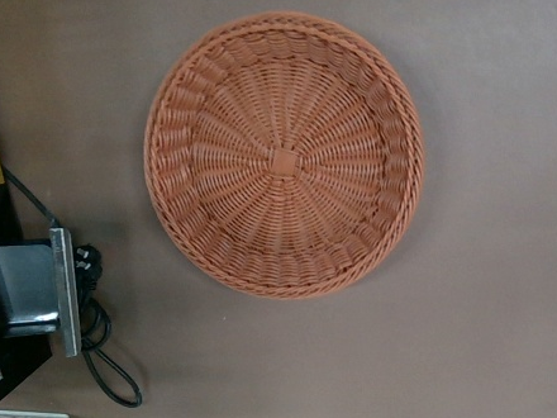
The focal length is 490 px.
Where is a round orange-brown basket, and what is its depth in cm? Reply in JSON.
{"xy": [285, 148], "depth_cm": 53.7}
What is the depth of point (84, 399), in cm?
67.6
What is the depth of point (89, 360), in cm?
64.9
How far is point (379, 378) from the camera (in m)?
0.644
